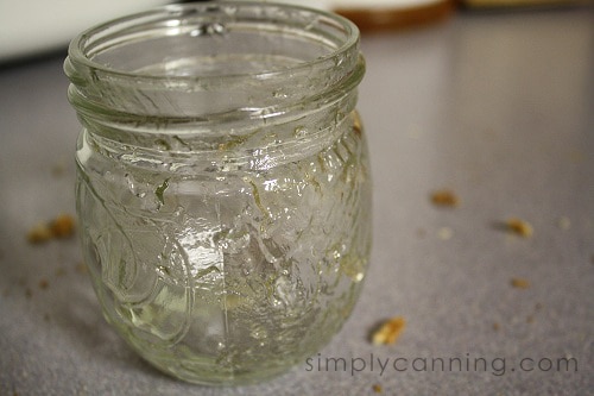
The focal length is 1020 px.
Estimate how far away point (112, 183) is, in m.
0.216
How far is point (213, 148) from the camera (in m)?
0.208
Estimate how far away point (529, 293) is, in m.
0.260
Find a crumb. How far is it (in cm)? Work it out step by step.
Position in the image: (52, 230)
Opposite edges: (27, 238), (74, 221)
Size in the image = √((74 − 27)² + (238 − 221)²) = 50 px
Real size ≈ 1.4 cm
Distance from the camera = focal length × real size ÷ size in the image = 1020 × 1.4 ÷ 50 = 28.6 cm
